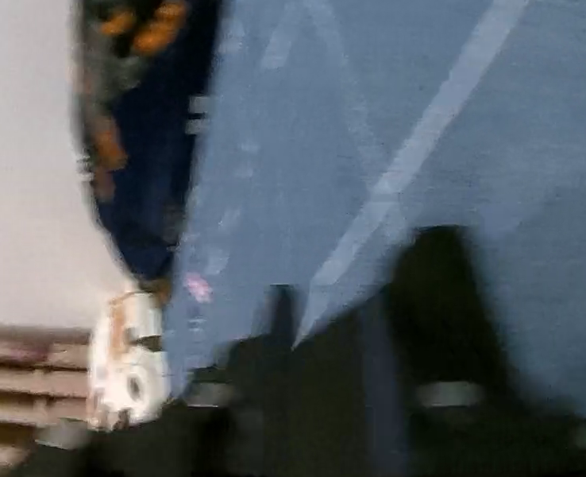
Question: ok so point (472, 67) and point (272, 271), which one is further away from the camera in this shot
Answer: Point (272, 271).

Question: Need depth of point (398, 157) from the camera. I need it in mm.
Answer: 138 mm.

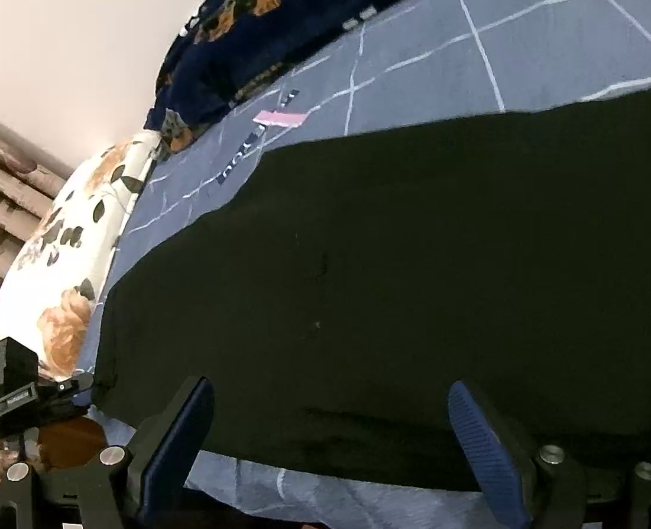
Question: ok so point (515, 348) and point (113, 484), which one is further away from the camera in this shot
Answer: Point (515, 348).

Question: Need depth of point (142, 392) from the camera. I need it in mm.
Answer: 293 mm.

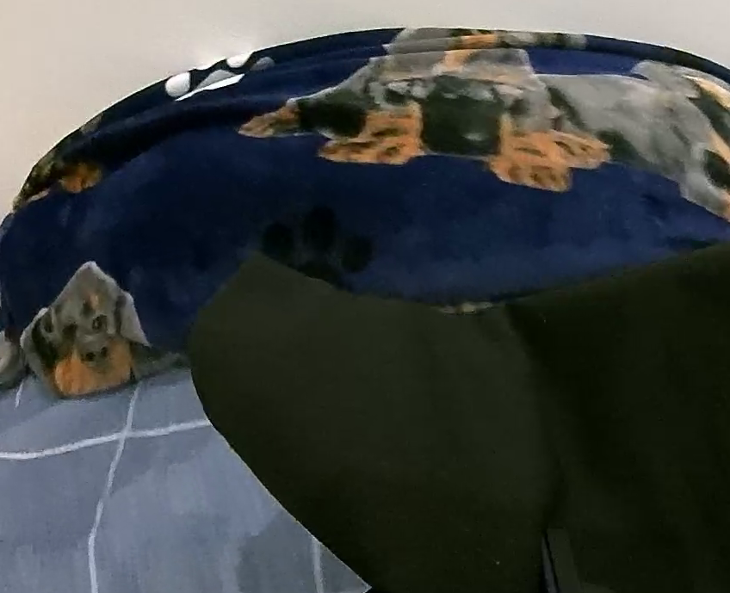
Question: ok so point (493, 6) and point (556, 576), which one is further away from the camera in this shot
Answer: Point (493, 6).

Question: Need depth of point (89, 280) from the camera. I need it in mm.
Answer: 323 mm.

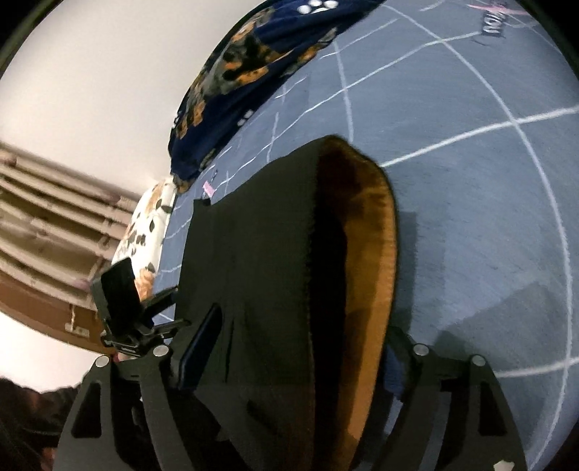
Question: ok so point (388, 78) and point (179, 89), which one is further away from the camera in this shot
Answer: Point (179, 89).

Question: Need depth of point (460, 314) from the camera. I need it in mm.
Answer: 76 mm.

